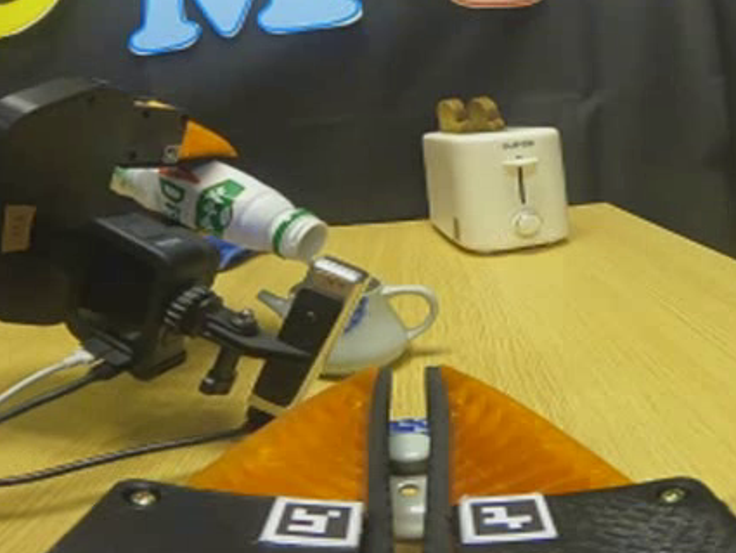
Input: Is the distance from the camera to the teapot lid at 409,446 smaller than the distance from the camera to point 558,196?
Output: yes
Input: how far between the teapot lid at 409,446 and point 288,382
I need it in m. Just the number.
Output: 0.132
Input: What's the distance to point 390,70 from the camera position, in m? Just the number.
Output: 0.672
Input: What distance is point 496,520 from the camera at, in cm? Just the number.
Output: 7.2
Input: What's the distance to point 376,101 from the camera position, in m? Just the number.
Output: 0.689
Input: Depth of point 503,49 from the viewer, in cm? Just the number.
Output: 65.9
